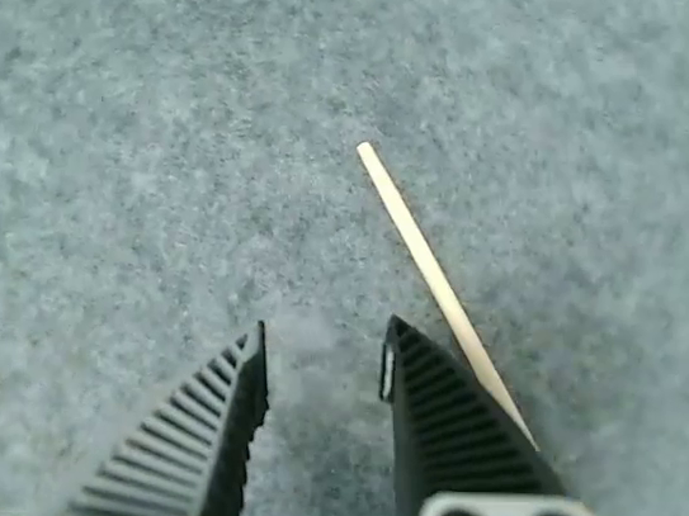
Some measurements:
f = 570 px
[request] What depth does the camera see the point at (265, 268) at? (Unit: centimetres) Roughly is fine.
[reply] 16 centimetres
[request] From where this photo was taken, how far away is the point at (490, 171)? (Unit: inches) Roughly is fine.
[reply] 7 inches
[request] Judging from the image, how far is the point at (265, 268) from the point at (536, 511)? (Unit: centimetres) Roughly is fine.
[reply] 10 centimetres
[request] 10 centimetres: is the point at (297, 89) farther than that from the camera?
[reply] Yes
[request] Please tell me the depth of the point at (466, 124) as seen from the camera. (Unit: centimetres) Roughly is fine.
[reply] 19 centimetres
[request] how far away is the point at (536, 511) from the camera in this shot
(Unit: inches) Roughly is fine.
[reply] 3 inches
